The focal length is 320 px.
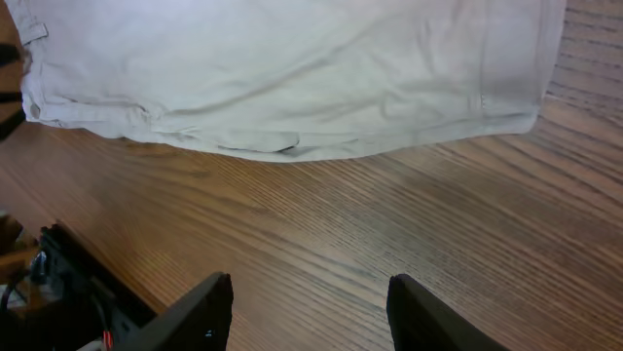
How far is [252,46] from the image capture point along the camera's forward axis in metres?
0.27

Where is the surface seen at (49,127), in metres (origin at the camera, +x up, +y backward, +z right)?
(0.065, -0.432, -0.359)

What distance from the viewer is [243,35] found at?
10.69 inches

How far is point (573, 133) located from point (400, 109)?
0.10m

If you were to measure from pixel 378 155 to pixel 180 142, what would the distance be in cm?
20.4

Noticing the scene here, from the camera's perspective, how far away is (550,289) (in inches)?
7.80

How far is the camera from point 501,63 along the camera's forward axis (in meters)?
0.19

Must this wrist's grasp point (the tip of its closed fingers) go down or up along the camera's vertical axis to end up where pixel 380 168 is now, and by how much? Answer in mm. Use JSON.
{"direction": "up", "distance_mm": 39}

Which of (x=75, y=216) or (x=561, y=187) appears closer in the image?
(x=561, y=187)

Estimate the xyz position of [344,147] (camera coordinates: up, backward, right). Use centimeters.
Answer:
(2.1, -24.6, 2.7)

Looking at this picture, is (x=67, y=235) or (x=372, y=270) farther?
(x=67, y=235)

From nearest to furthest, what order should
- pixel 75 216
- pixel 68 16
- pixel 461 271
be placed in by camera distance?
pixel 461 271
pixel 68 16
pixel 75 216

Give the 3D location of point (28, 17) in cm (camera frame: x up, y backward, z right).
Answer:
(20.3, -40.4, -36.1)

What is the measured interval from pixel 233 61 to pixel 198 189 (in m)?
0.13

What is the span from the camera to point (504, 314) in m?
0.21

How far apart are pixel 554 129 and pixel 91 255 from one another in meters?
0.53

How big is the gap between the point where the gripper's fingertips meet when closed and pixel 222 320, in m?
0.03

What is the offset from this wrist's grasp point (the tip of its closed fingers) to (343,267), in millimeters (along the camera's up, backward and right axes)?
(-42, -166, 29)

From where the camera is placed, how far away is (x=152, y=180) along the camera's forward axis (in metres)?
0.35

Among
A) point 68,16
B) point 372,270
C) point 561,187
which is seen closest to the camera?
point 561,187

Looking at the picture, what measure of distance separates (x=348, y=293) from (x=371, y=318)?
26 millimetres

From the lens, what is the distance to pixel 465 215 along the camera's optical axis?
8.43 inches

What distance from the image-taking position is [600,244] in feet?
0.60

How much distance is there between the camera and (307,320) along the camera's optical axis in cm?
28.5

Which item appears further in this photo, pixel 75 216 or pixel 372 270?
pixel 75 216

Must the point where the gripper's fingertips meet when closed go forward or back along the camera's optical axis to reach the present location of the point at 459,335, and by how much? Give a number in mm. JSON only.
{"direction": "back", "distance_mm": 37}

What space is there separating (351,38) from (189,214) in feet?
0.77
